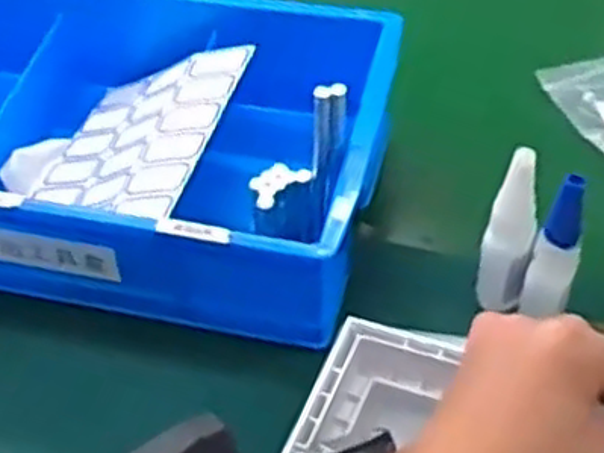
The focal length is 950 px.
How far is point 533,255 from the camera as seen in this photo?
51.2 centimetres

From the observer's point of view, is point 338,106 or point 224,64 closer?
point 338,106

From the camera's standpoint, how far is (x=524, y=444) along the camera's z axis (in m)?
0.38

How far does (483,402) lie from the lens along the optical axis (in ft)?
1.26

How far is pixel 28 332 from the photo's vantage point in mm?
587

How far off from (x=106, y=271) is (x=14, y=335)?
0.09 meters

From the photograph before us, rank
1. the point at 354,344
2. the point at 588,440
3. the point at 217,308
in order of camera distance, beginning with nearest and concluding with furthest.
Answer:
the point at 588,440
the point at 354,344
the point at 217,308

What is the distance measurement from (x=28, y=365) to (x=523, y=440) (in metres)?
0.34

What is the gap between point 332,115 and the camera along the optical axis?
1.633 feet

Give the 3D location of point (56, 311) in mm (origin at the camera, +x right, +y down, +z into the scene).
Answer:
(-157, 54, 600)

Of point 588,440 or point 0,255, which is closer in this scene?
point 588,440

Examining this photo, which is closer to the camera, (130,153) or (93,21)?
(130,153)

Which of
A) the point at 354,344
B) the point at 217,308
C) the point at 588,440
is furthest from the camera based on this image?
the point at 217,308

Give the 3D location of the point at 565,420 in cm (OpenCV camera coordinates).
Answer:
(10.4, 7.7, 38.2)

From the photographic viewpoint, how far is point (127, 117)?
0.61m

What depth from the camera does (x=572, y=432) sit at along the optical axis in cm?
38.4

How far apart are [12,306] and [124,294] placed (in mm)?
74

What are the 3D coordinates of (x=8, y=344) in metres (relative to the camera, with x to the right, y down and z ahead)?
(-0.182, 0.073, 0.578)

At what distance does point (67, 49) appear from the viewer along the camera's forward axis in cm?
63.8

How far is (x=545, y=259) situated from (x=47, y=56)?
1.142 ft

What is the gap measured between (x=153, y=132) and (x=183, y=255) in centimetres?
10.5

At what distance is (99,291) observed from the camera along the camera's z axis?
1.839 ft

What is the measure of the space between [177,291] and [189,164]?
7.2cm
